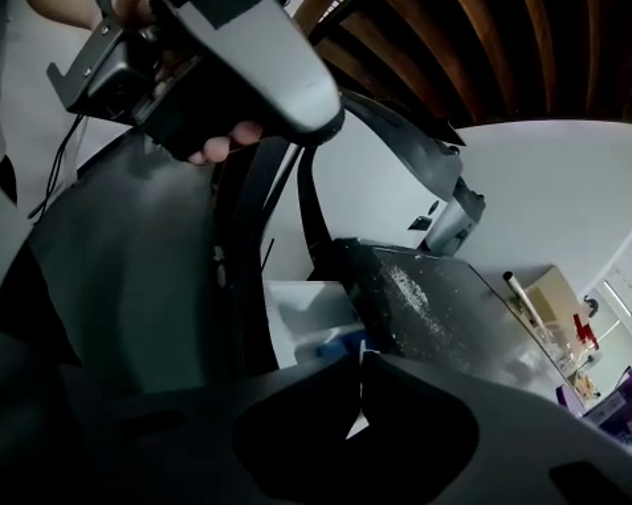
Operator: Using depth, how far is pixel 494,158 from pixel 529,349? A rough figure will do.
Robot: roughly 148 cm
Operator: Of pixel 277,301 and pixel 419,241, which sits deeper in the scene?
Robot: pixel 419,241
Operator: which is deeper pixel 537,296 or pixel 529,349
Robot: pixel 537,296
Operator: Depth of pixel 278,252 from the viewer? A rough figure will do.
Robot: roughly 65 cm
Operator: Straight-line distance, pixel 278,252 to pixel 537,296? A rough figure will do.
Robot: roughly 138 cm
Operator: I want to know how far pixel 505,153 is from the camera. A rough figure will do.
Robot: roughly 96 cm
